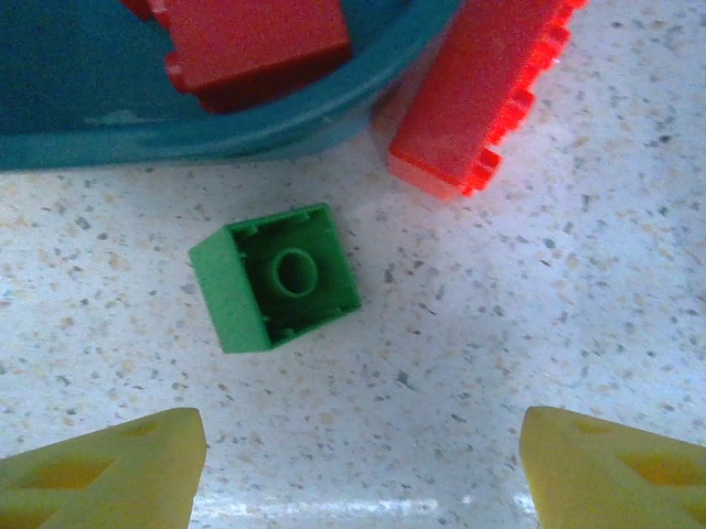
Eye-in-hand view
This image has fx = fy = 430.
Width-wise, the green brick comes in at 40 mm.
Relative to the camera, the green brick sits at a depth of 109 mm.
